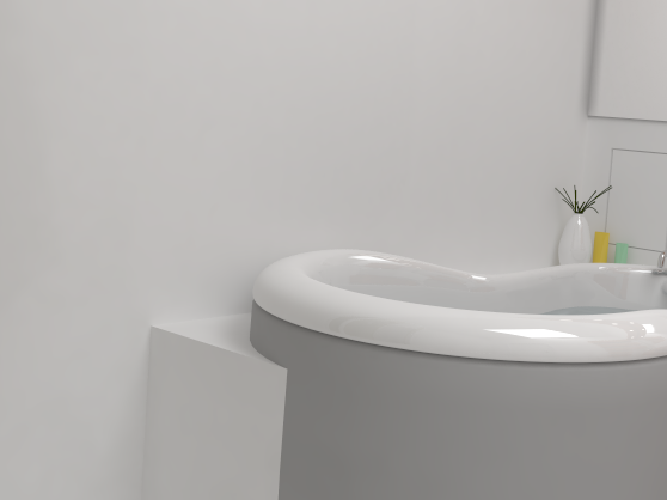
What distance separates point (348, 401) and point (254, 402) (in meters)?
0.27

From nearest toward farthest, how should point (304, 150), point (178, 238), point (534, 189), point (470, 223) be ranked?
point (178, 238), point (304, 150), point (470, 223), point (534, 189)

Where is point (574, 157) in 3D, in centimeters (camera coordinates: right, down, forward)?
(84, -32, 366)

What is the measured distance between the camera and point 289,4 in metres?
2.61

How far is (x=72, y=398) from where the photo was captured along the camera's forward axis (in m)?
2.33

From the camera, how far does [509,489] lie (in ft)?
6.44

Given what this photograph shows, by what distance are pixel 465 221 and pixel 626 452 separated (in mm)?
1331

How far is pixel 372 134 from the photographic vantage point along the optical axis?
9.49 feet

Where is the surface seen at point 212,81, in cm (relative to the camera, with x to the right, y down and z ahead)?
(-28, -39, 247)

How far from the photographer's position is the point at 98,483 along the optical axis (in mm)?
2415

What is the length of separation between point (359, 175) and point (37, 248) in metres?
0.97

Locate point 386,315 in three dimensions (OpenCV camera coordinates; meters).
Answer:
(0.10, 0.12, 1.99)

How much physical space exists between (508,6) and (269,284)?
1.47 metres

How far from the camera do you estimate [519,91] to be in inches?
133

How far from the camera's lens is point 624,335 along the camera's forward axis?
1995mm

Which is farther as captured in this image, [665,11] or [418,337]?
[665,11]

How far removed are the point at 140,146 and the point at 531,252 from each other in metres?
1.64

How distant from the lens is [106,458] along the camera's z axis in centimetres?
242

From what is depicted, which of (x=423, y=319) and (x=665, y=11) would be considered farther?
(x=665, y=11)

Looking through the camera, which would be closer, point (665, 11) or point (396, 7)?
point (396, 7)

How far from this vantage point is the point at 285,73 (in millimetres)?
2629

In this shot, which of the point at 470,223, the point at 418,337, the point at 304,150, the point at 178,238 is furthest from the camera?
the point at 470,223

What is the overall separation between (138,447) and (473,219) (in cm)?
131
